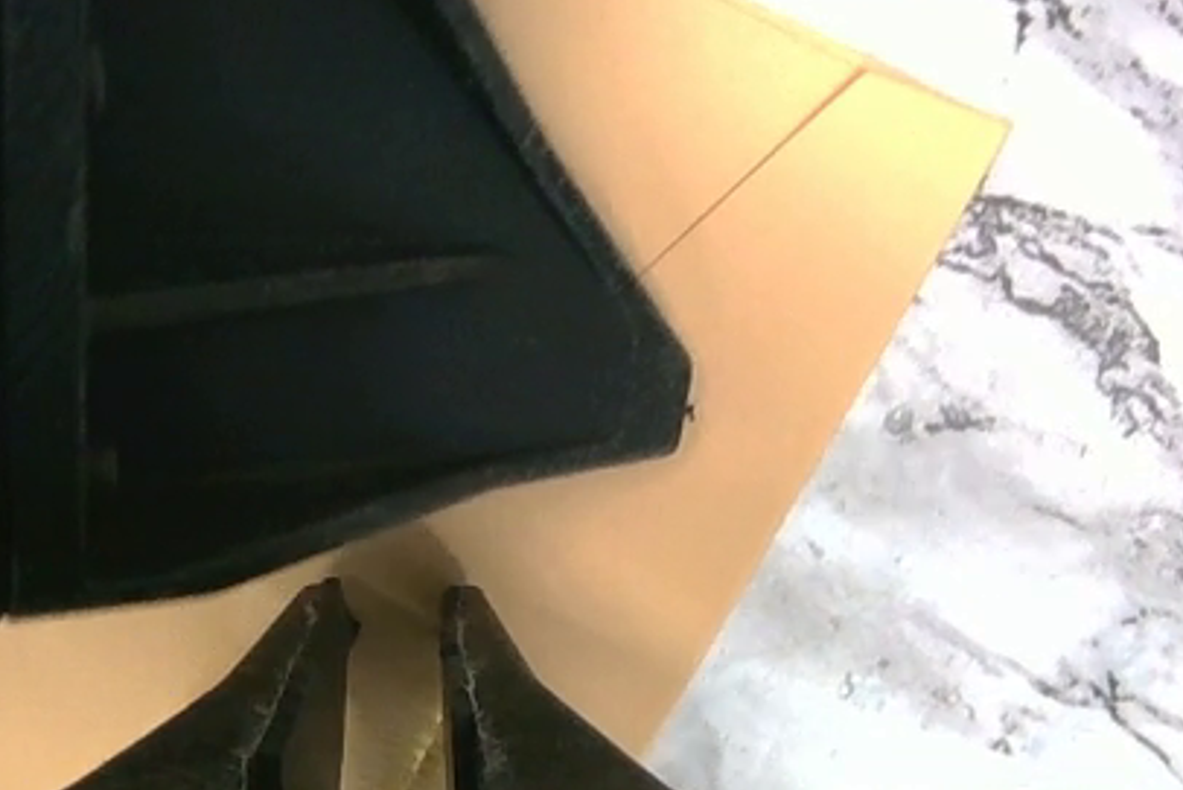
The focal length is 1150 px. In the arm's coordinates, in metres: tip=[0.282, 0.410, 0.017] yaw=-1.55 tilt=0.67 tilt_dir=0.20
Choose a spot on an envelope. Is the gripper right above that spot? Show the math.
Envelope: at (779, 179)
Going straight down, the gripper lands at: (395, 604)
Gap right in the picture ≈ 0.047 m
Gap up in the picture ≈ 0.054 m
Picture right, in the arm's axes = (cos(yaw), sin(yaw)) = (cos(-1.55), sin(-1.55)) = (0.021, -1.000)
Picture up, in the arm's axes = (-sin(yaw), cos(yaw)) = (1.000, 0.021)
Move = gap right × picture right + gap up × picture up = 0.047 × (0.021, -1.000) + 0.054 × (1.000, 0.021) = (0.055, -0.046) m
Target = tip + move = (0.282, 0.410) + (0.055, -0.046) = (0.337, 0.364) m
Length of the move = √(0.055² + (-0.046)²) = 0.072 m
Lined up (within 0.02 m)? 0.072 ≥ 0.02, so no
